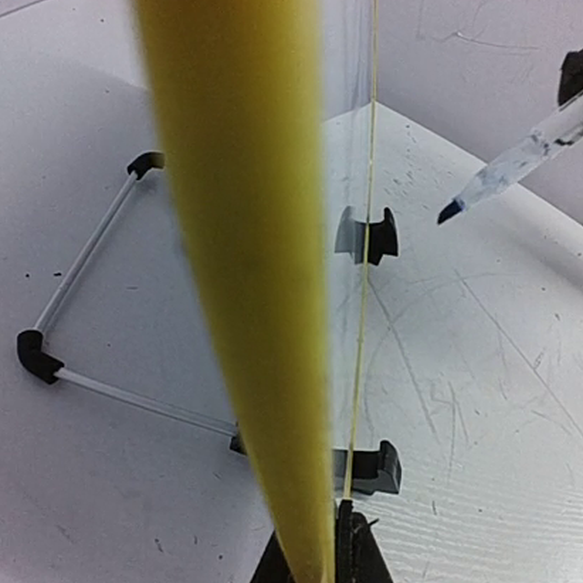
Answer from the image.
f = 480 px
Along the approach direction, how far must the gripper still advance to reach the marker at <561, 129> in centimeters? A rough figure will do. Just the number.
6
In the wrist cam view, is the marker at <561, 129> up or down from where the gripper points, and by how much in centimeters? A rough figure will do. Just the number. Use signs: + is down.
-7
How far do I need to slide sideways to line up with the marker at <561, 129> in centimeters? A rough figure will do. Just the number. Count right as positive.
6
